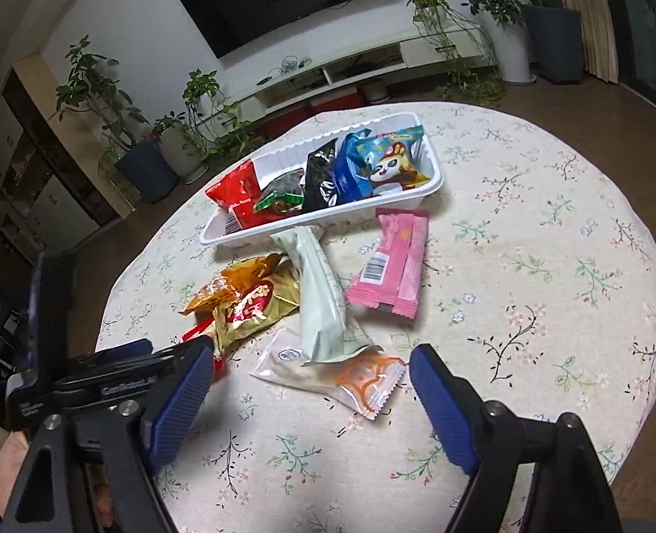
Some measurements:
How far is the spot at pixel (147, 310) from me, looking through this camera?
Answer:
334 mm
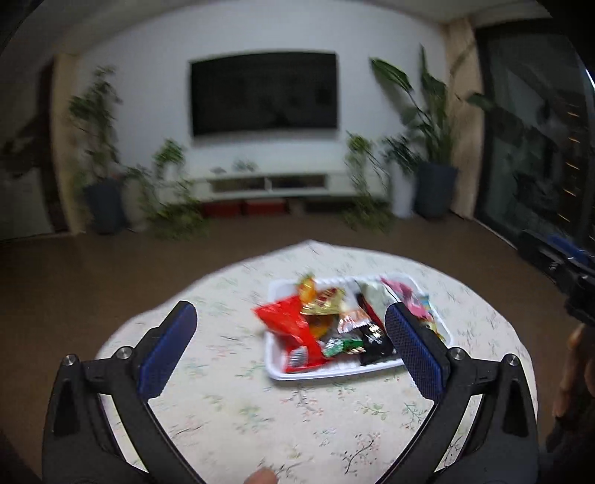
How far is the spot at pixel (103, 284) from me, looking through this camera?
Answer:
1474 mm
